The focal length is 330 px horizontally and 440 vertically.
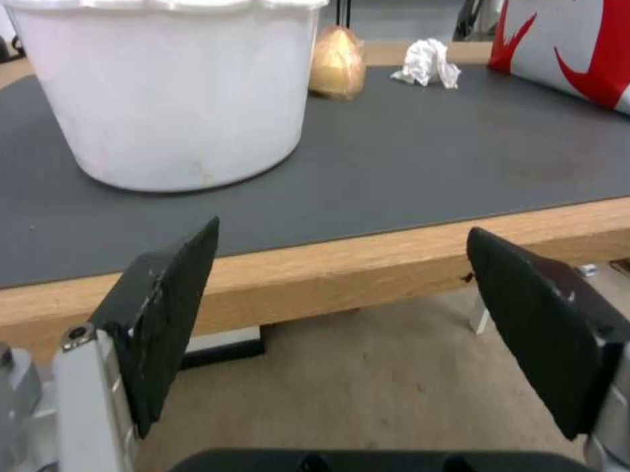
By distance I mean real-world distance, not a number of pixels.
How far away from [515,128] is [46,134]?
1.543 ft

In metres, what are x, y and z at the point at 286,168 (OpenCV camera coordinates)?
(-0.023, -0.041, 0.263)

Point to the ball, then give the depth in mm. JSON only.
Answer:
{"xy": [338, 61], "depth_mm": 391}

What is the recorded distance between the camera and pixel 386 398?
3.510 feet

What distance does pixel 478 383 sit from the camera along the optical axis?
1.109m

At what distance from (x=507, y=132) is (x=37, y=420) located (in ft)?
1.290

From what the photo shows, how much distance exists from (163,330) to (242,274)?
3.37 inches

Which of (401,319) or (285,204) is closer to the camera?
(285,204)

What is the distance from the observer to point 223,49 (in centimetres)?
18.3

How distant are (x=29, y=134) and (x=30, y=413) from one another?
32.1 cm

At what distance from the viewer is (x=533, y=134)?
1.110 feet

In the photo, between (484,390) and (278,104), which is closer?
(278,104)

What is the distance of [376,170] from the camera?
0.268m

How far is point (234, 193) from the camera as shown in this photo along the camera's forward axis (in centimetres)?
23.0

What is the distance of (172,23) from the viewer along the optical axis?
168mm

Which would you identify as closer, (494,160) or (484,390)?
(494,160)

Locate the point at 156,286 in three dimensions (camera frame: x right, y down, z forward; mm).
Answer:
(-43, 10, 87)

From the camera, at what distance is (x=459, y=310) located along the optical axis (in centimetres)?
133.3

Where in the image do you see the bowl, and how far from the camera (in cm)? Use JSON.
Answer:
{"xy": [169, 89], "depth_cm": 18.5}
